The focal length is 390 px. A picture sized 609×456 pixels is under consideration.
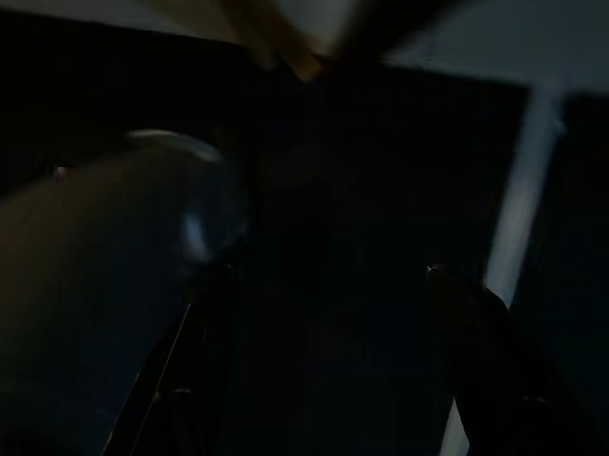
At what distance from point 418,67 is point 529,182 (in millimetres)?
262

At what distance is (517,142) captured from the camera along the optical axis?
1.983ft

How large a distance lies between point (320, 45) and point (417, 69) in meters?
0.153

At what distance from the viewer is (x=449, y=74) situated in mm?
582

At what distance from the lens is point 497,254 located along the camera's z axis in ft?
2.094

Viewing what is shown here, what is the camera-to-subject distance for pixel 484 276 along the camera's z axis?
0.645m

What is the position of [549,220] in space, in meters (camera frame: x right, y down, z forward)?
(0.413, -0.003, 0.631)

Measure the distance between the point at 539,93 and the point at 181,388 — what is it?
2.283 feet

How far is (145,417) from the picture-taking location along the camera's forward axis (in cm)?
6.4

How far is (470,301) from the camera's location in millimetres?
89

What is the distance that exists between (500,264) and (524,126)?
22.9cm

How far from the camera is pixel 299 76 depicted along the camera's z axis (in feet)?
1.860

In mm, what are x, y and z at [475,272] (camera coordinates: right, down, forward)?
(292, 84, 642)

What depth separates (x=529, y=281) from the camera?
65.1 cm

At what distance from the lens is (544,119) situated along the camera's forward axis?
0.600m

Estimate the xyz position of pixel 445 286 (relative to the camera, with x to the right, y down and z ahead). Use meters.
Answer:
(0.037, 0.016, 0.098)
